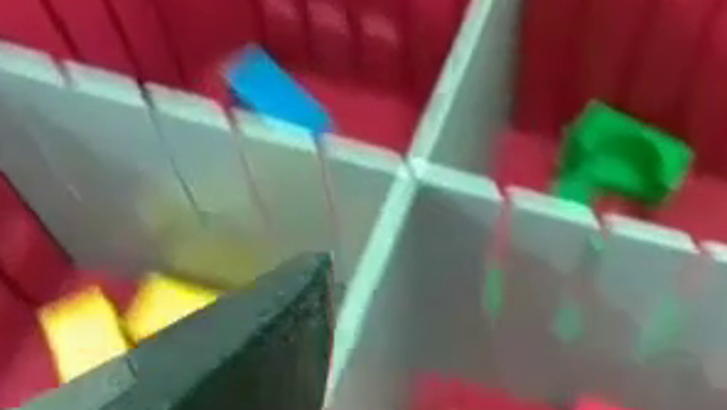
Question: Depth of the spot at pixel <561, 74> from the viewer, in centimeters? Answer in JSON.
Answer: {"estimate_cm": 43.5}

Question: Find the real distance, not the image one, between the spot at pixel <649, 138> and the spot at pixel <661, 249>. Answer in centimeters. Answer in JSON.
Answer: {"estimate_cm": 19.9}

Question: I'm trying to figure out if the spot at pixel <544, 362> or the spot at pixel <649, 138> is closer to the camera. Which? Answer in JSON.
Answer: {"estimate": "spot at pixel <544, 362>"}

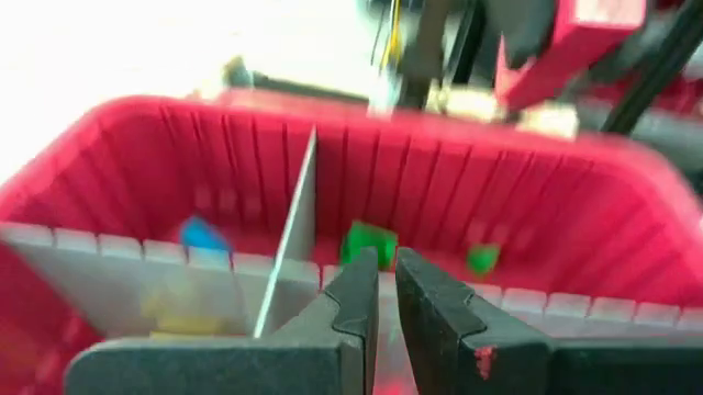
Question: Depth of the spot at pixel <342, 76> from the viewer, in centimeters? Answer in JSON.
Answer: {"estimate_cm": 79.1}

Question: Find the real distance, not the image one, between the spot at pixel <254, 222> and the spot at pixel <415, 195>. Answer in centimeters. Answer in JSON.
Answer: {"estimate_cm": 22.1}

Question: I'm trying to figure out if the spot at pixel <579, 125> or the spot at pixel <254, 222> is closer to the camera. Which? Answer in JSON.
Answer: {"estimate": "spot at pixel <254, 222>"}

